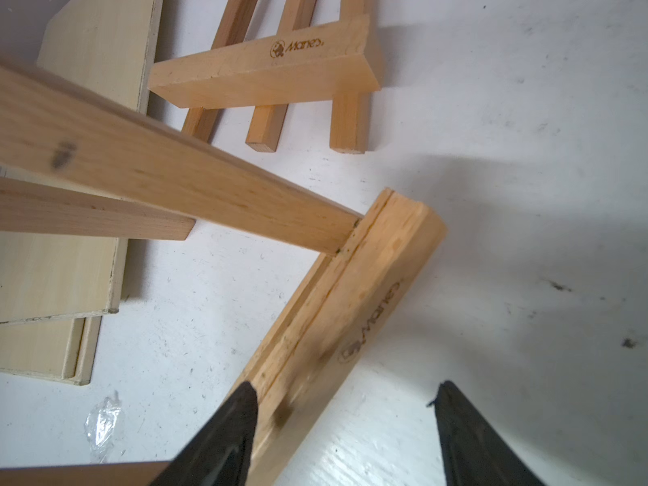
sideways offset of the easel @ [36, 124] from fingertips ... Left: 6.4 centimetres
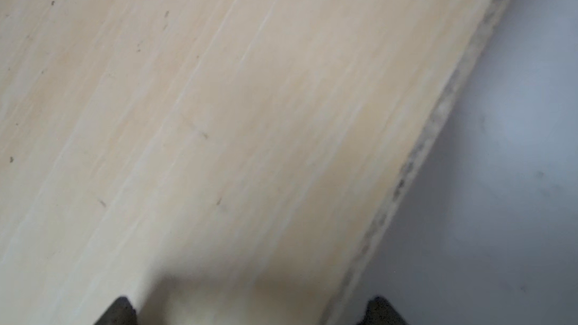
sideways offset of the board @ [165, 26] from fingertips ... Left: 2.8 centimetres
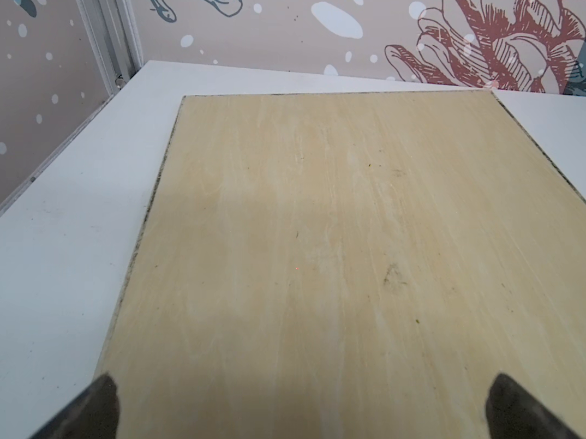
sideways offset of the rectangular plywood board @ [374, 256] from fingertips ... Right: 4.4 centimetres
